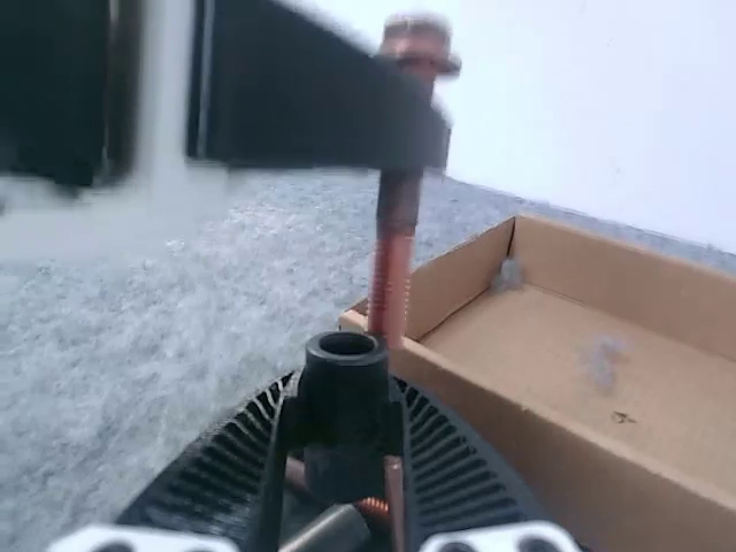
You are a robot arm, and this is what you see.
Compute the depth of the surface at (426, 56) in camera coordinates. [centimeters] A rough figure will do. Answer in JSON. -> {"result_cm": 10}
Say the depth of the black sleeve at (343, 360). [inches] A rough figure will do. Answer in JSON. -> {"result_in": 4}
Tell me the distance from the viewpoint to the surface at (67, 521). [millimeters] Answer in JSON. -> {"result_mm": 159}
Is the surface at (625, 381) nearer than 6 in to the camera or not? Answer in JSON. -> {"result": false}
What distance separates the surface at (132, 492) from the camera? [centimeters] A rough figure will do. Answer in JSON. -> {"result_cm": 17}
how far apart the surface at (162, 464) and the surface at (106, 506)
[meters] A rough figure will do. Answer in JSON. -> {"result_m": 0.02}
